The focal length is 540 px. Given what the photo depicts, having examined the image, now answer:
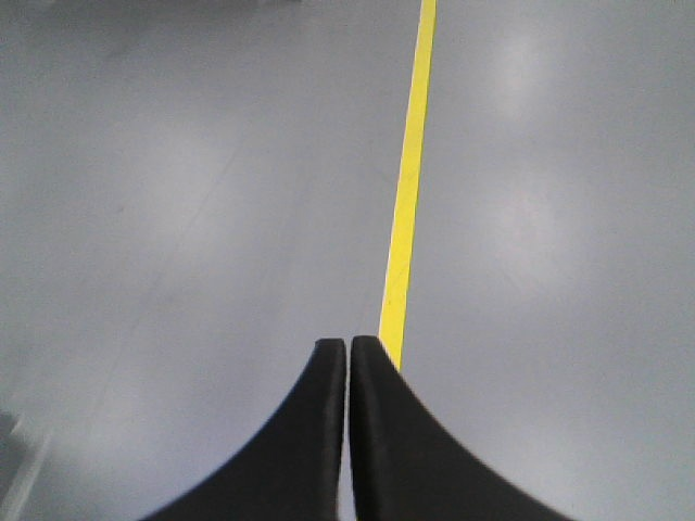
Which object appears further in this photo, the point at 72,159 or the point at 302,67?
the point at 302,67

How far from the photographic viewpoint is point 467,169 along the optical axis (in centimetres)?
150.2

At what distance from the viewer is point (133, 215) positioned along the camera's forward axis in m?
1.450

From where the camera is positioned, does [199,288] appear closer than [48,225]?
Yes

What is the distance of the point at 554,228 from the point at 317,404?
1.379 meters

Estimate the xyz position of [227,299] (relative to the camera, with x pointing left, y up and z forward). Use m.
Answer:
(0.280, -0.138, 1.273)

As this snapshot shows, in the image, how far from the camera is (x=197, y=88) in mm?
1786

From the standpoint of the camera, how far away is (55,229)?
143.2 cm

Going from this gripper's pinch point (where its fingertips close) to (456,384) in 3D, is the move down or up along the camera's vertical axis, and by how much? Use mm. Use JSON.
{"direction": "down", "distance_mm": 270}

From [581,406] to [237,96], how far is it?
52.46 inches

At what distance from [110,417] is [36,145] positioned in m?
0.956

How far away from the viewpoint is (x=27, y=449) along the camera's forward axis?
107.7 cm

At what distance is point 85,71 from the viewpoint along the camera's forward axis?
73.96 inches

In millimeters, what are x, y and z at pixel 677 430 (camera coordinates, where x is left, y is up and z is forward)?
(-642, -368, 1045)

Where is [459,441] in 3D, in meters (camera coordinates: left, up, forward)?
(-0.222, -0.390, 1.048)

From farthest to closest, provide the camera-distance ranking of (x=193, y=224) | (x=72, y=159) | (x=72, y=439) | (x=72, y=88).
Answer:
1. (x=72, y=88)
2. (x=72, y=159)
3. (x=193, y=224)
4. (x=72, y=439)

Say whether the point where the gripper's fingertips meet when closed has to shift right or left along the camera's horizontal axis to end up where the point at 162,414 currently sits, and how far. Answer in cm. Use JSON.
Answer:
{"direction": "left", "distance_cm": 37.7}

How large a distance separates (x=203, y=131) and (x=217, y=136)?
51 mm

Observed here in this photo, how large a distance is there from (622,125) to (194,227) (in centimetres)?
125.8

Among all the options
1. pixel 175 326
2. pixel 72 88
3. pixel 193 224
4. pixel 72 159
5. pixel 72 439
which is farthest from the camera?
pixel 72 88

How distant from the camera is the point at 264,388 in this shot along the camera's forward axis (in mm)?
1134

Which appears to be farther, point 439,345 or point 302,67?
point 302,67

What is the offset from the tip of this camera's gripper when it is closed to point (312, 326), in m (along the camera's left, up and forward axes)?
(0.076, -0.164, 1.098)

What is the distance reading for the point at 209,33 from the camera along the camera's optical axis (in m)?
1.993

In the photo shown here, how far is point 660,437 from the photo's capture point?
1.038 metres

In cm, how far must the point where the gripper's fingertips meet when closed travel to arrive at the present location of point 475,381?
107.0

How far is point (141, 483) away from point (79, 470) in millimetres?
130
